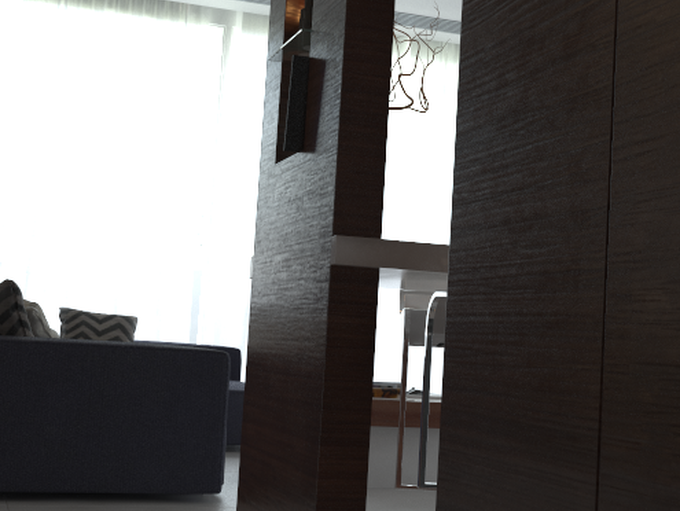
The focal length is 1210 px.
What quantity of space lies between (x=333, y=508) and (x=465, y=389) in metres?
0.80

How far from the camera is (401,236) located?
777cm

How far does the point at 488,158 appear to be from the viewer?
1766 mm

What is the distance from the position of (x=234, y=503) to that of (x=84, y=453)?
517mm

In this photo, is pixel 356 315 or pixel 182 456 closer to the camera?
pixel 356 315

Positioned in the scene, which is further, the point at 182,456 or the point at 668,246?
the point at 182,456

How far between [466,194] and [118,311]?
18.5 feet

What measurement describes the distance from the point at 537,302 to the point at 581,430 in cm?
21

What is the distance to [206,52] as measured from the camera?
24.7ft

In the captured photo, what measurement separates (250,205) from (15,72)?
1585mm

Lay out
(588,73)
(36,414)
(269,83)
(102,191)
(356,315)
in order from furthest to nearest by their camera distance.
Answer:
(102,191), (36,414), (269,83), (356,315), (588,73)

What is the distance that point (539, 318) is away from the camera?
157cm

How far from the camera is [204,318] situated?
751cm

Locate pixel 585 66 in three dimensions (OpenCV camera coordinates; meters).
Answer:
(0.31, -0.24, 1.49)

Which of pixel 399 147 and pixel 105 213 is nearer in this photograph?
pixel 105 213

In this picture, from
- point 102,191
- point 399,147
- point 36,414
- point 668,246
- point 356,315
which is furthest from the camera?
point 399,147

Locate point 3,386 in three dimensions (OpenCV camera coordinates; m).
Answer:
(-1.04, 0.41, 3.85)

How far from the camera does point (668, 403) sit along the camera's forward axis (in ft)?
4.13

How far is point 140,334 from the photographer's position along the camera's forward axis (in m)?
7.30

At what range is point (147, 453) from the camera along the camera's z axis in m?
3.97

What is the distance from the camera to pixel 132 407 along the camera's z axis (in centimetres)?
396

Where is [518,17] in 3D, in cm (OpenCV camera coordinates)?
(25, -34, 170)

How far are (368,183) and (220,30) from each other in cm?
533
